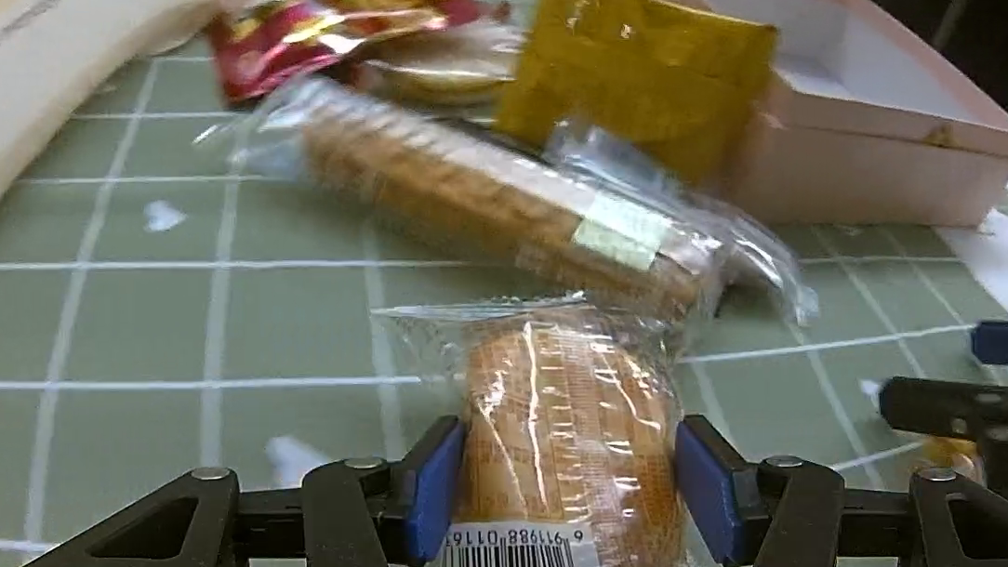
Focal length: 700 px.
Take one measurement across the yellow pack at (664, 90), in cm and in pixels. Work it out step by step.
Actual size ≈ 10.1 cm
Endpoints: (521, 48), (755, 117)
Size in the image = √((755 - 521)² + (117 - 48)²) = 244 px
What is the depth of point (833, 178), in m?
0.297
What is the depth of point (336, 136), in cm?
22.6
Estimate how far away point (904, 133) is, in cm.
29.4
